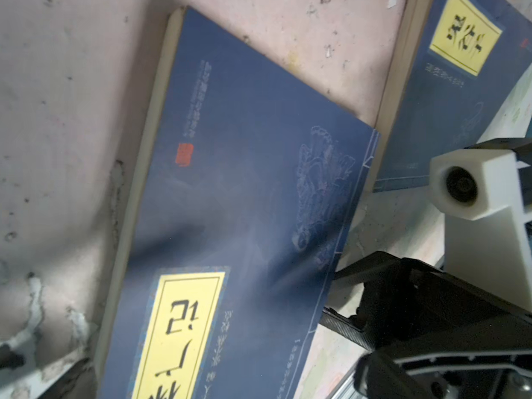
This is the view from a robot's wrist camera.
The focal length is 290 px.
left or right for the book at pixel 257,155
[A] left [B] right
B

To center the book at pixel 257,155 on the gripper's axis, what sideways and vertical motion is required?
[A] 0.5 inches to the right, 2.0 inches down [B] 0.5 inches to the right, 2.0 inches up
B

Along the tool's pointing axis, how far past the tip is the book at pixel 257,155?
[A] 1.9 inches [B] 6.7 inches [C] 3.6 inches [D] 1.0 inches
A

